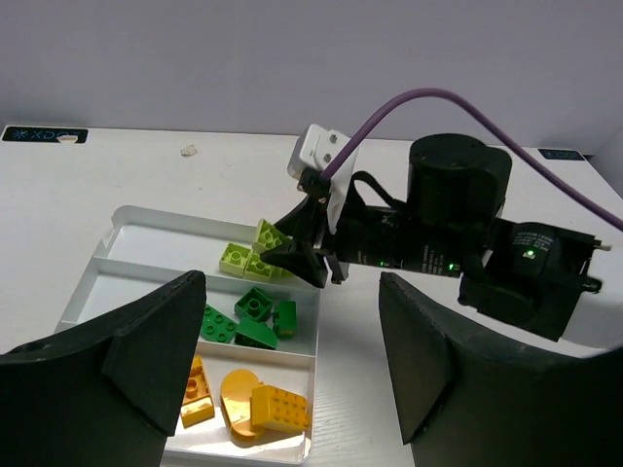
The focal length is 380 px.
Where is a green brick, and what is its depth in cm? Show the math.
Pixel: (217, 326)
Opposite edges: (215, 342), (221, 313)
Apparent size = √((221 - 215)² + (342 - 313)²) = 30 px
Real size ≈ 3.2 cm
Depth = focal length · real size / apparent size = 380 · 3.2 / 30 = 40.5 cm
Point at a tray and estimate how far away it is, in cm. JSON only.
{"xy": [150, 247], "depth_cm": 48.5}
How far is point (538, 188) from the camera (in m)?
0.724
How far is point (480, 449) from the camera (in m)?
0.067
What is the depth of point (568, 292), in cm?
26.0
